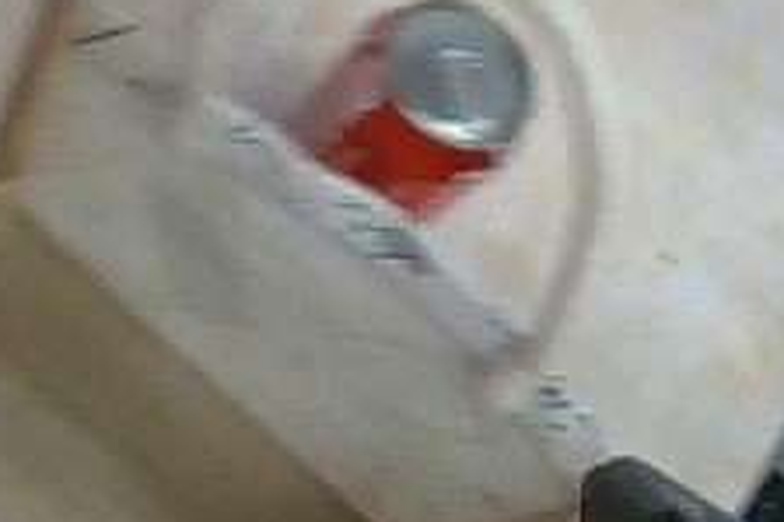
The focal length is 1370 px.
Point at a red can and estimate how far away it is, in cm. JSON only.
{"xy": [425, 106], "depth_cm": 43.1}
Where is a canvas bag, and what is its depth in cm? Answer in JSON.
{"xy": [253, 299], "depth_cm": 44.9}
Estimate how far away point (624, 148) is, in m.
0.601
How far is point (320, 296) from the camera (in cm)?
42.0
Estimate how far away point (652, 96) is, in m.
0.615
